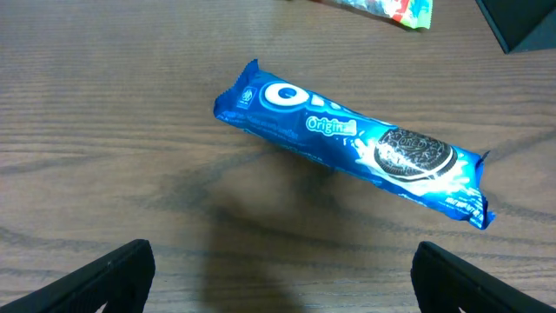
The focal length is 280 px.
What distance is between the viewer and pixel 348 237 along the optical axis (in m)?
0.192

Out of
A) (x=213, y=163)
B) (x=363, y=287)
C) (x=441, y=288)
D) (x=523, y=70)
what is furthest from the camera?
(x=523, y=70)

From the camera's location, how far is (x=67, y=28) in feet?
0.869

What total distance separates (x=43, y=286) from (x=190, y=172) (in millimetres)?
119

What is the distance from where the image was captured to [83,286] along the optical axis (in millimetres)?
67

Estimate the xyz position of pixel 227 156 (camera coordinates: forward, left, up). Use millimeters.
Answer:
(215, 40, 1)

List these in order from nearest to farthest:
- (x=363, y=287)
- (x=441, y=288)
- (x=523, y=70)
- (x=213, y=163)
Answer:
(x=441, y=288) < (x=363, y=287) < (x=213, y=163) < (x=523, y=70)

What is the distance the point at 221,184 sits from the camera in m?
0.207

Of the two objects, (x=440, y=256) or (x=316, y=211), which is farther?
(x=316, y=211)

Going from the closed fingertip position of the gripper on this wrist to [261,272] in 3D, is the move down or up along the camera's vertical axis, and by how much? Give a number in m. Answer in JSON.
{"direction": "down", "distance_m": 0.042}

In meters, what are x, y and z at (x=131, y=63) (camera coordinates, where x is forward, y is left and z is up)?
(0.248, 0.132, 0.083)

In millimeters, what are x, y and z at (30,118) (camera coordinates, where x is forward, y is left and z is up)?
(229, 205, 32)

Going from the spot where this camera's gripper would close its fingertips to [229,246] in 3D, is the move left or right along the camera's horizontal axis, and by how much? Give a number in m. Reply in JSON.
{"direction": "left", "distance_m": 0.033}

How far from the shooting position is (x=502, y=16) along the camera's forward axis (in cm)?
25.1

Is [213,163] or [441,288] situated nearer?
[441,288]

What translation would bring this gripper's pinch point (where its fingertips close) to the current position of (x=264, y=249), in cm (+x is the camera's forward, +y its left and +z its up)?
(9.5, 1.0, -2.8)

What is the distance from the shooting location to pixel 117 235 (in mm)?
195

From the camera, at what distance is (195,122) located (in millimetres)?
226

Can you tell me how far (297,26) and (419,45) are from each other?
11.1 centimetres

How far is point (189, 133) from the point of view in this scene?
0.222 metres

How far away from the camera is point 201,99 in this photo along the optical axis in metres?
0.234

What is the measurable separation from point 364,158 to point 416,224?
0.066 m

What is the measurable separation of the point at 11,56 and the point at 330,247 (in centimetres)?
32.3

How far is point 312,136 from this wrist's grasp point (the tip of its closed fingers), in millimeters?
100

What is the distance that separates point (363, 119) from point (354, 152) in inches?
0.89

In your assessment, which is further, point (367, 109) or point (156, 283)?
point (367, 109)

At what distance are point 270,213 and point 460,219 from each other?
120 millimetres
